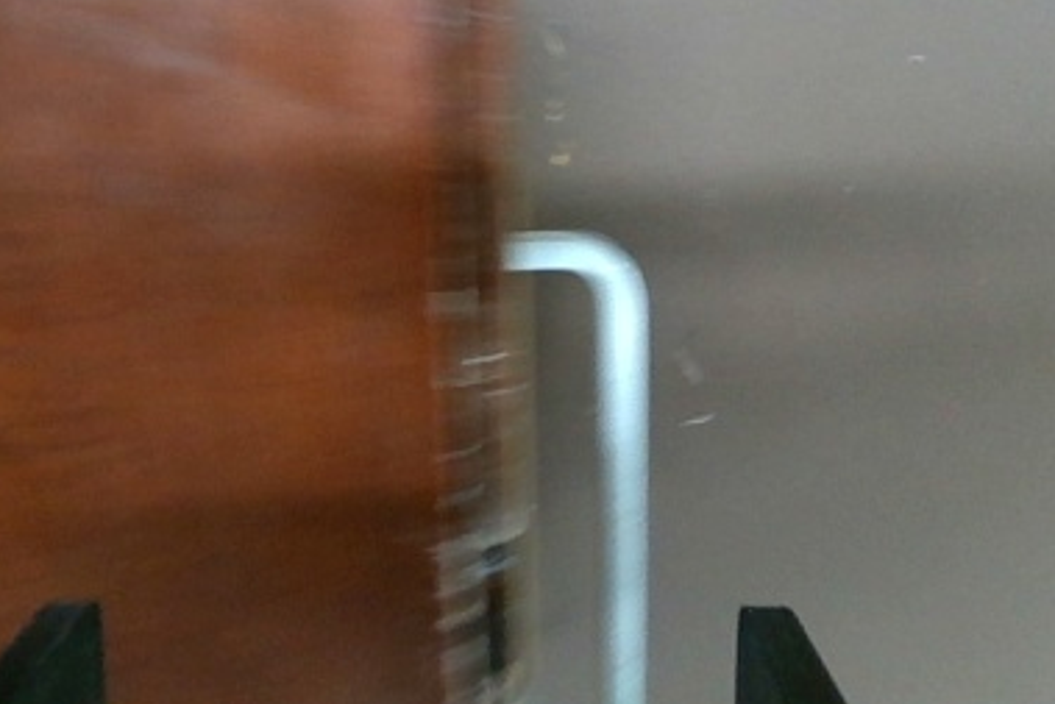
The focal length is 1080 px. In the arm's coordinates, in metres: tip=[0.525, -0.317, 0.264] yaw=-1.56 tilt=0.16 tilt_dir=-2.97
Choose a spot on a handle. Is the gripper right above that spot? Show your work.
Handle: at (622, 518)
Where the gripper would land: (432, 455)
Gap right in the picture ~ 0.070 m
Gap up in the picture ~ -0.131 m
Picture right, in the arm's axes = (cos(yaw), sin(yaw)) = (cos(-1.56), sin(-1.56)) = (0.011, -1.000)
Picture up, in the arm's axes = (-sin(yaw), cos(yaw)) = (1.000, 0.011)
Move = gap right * picture right + gap up * picture up = 0.070 * (0.011, -1.000) + (-0.131) * (1.000, 0.011) = (-0.130, -0.071) m
Goal = tip + move = (0.525, -0.317) + (-0.130, -0.071) = (0.395, -0.388) m
Length of the move = sqrt((-0.130)**2 + (-0.071)**2) = 0.148 m
Lined up (within 0.02 m)? 0.148 >= 0.02, so no
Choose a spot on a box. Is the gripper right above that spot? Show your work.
Box: at (9, 326)
Where the gripper would land: (432, 455)
Gap right in the picture ~ -0.083 m
Gap up in the picture ~ 0.031 m
Picture right, in the arm's axes = (cos(yaw), sin(yaw)) = (cos(-1.56), sin(-1.56)) = (0.011, -1.000)
Picture up, in the arm's axes = (-sin(yaw), cos(yaw)) = (1.000, 0.011)
Move = gap right * picture right + gap up * picture up = -0.083 * (0.011, -1.000) + 0.031 * (1.000, 0.011) = (0.030, 0.083) m
Goal = tip + move = (0.525, -0.317) + (0.030, 0.083) = (0.555, -0.234) m
Length of the move = sqrt(0.030**2 + 0.083**2) = 0.088 m
Lined up (within 0.02 m)? 0.088 >= 0.02, so no
